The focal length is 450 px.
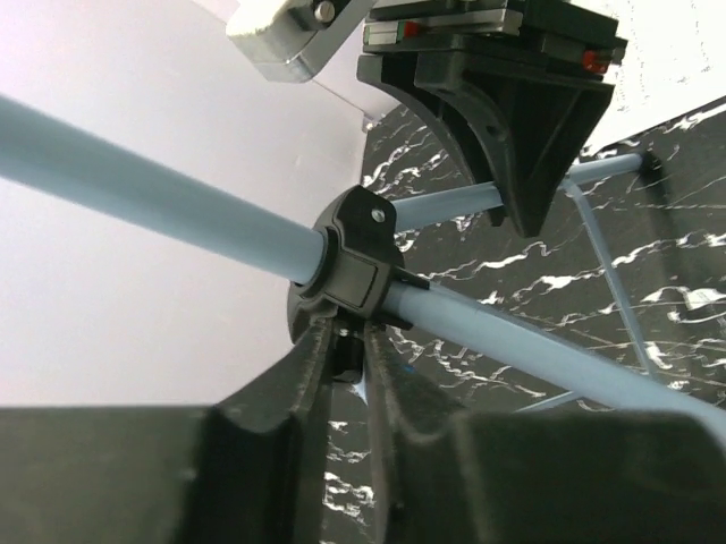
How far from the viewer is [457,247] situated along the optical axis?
0.514 m

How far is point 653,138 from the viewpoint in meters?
0.364

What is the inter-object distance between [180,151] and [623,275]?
1.774 ft

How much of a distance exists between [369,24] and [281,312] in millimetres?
483

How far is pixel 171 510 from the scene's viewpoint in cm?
3.0

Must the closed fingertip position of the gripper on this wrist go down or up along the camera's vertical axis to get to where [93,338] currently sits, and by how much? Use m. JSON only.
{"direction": "down", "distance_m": 0.051}

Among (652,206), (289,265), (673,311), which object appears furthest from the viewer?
(652,206)

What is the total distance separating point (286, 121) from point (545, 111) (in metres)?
0.587

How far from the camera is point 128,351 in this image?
50.3cm

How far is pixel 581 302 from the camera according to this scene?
0.370 meters

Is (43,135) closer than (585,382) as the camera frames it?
Yes

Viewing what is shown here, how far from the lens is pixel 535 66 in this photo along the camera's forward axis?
6.66 inches

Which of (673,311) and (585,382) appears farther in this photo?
(673,311)

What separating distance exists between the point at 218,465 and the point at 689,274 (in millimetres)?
370

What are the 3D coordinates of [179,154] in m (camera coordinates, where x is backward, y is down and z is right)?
(-0.598, -0.164, -0.237)

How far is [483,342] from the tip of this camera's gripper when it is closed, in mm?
44

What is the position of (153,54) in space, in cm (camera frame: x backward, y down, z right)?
(-60.8, -30.5, -27.8)

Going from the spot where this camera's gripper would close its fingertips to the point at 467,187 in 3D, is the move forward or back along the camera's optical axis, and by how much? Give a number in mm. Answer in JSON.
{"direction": "forward", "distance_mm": 63}

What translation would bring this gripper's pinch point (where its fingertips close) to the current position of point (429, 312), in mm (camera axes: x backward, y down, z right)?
(10, -7, 25)

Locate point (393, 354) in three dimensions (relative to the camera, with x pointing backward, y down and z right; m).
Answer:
(-0.109, 0.019, 0.009)

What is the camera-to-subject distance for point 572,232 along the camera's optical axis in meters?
0.398

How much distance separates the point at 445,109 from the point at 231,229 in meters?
0.124

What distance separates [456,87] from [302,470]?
0.459 feet

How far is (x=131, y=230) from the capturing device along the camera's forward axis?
0.537 metres

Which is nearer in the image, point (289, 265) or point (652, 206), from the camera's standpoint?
point (289, 265)

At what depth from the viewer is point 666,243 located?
330 mm

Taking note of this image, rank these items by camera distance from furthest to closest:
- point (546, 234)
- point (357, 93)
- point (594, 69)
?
1. point (357, 93)
2. point (546, 234)
3. point (594, 69)
